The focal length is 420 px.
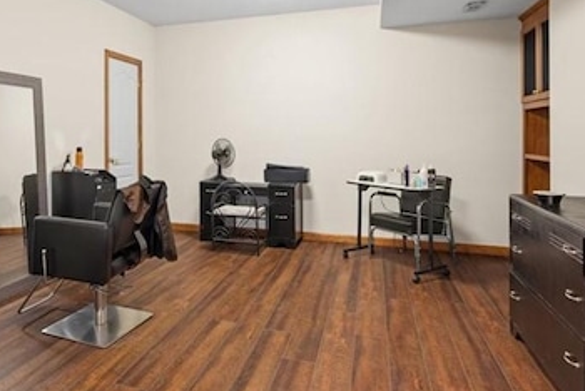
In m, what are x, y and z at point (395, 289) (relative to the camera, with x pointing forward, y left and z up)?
(3.66, -0.76, -0.72)

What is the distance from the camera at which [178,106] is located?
5.11m

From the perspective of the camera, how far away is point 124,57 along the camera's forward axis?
4.32 m

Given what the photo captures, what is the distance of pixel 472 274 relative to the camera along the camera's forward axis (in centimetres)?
414

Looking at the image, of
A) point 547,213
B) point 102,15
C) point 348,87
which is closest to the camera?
point 547,213

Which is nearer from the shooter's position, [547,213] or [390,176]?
[547,213]

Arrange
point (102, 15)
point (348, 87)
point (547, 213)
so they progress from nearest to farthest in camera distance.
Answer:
point (547, 213), point (102, 15), point (348, 87)

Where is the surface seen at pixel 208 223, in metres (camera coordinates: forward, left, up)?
(4.84, 1.02, -0.30)

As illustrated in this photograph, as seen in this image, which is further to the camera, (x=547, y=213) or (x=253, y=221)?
(x=253, y=221)

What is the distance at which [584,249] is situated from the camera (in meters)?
1.94

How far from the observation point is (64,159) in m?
3.51

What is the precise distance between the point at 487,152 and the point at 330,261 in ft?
6.40

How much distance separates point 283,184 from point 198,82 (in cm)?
173

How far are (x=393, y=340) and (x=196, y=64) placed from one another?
378cm

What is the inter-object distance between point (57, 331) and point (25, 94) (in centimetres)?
184

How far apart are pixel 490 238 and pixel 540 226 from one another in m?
2.51

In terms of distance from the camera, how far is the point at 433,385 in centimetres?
236

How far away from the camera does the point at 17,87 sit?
2.89m

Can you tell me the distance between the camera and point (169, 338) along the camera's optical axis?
8.54 ft

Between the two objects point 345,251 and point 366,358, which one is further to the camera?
point 345,251

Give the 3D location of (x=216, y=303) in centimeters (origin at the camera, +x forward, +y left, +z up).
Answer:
(317, 59, -78)

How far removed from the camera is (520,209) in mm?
2664

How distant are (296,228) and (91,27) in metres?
3.04
